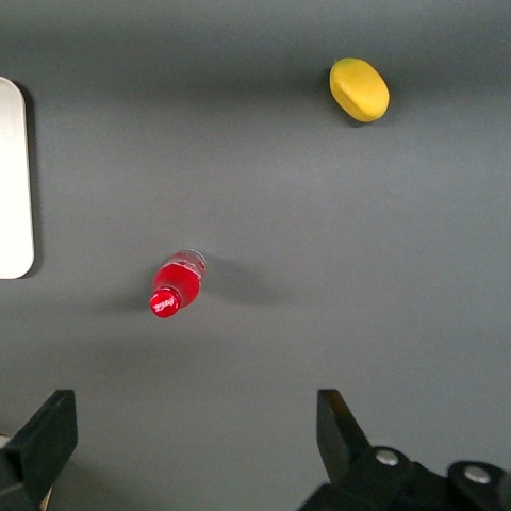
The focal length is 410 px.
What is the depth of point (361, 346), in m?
0.574
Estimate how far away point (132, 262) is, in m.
0.565
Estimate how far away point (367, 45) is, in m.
0.515
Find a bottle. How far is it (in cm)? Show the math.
Location: (178, 279)
Edges: (156, 277), (198, 291)
Size in the image = sqrt((198 - 156)^2 + (291 - 277)^2) = 44 px
Actual size: about 4.8 cm
Distance = focal length * actual size / size in the image = 410 * 4.8 / 44 = 44.7 cm
